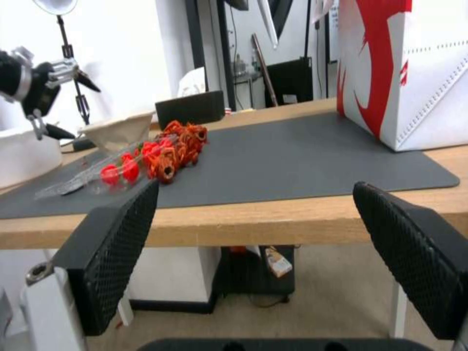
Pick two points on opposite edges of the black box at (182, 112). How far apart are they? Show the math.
Physical size ≈ 23.7 cm
Endpoints: (158, 117), (223, 104)
Size in pixels = √((223 − 158)² + (117 − 104)²) = 66 px
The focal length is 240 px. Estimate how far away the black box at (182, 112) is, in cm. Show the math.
Distance = focal length × physical size ÷ size in pixels = 240 × 23.7 ÷ 66 = 86.2 cm
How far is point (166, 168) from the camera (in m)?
0.375
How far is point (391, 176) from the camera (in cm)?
26.3
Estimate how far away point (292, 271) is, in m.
1.263
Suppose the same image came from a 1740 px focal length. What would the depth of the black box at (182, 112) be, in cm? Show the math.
Distance = focal length × physical size ÷ size in pixels = 1740 × 23.7 ÷ 66 = 624.8 cm
